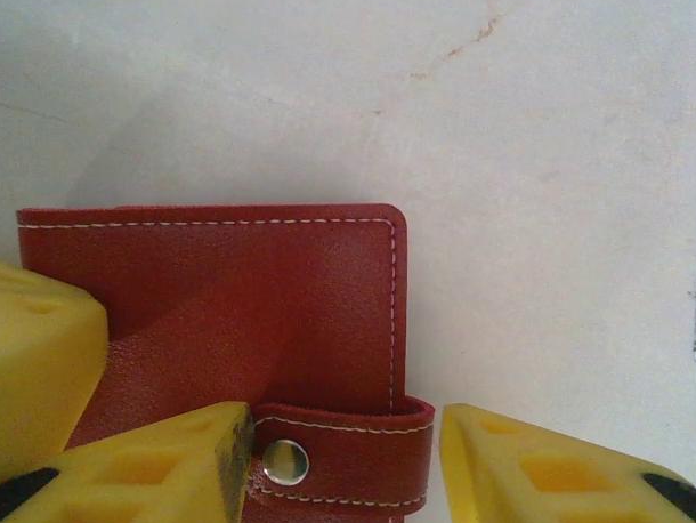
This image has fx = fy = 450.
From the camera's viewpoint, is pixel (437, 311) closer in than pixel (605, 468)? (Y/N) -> N
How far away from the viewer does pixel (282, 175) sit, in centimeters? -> 9.9 cm
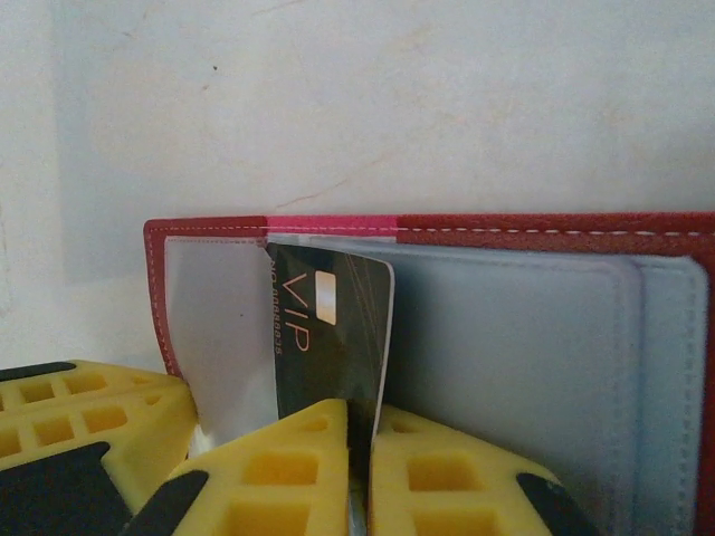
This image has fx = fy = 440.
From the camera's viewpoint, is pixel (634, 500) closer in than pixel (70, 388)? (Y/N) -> Y
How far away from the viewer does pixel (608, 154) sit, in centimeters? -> 6.6 cm
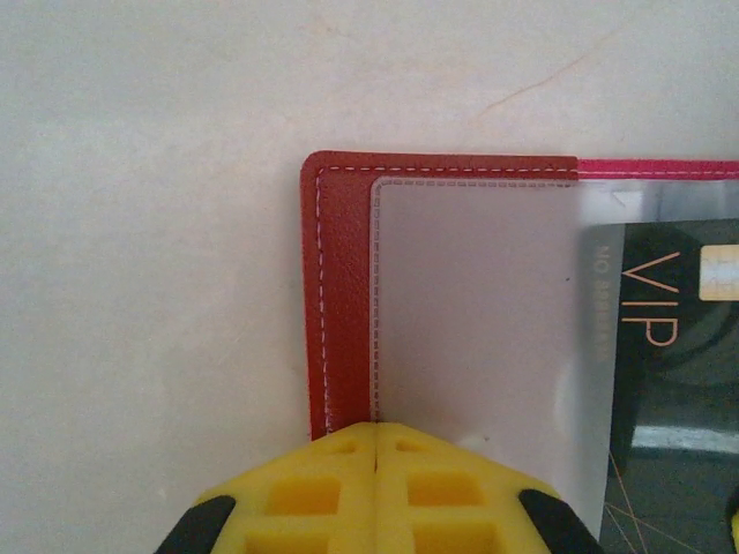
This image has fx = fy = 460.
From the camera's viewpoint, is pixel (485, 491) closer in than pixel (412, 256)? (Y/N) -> Y
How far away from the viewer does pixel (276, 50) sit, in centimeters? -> 8.6 cm
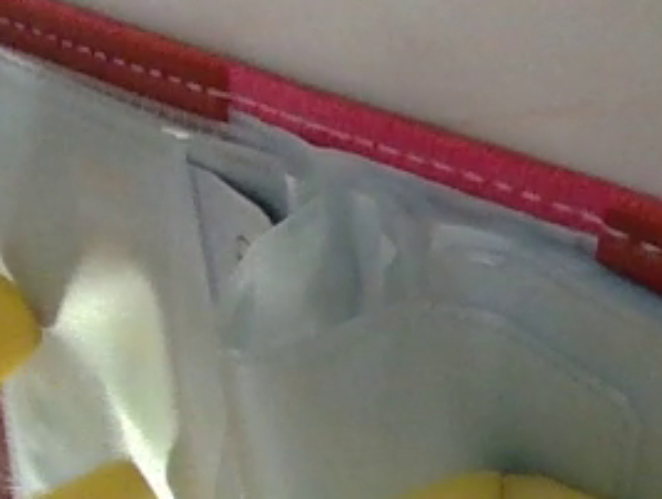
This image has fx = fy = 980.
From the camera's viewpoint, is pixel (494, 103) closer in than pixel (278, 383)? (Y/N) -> Y
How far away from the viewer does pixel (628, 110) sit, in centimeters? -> 7.3 cm
